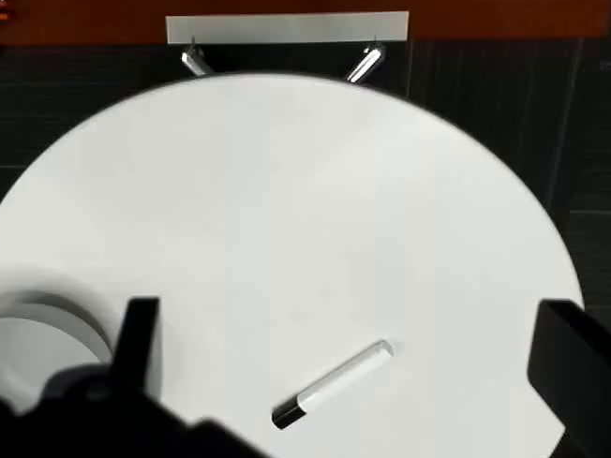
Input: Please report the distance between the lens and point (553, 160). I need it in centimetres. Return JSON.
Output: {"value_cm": 144.3}
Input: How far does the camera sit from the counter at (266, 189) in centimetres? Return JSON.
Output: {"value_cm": 60.0}
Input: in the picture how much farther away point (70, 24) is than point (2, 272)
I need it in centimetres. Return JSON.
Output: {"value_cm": 65.6}
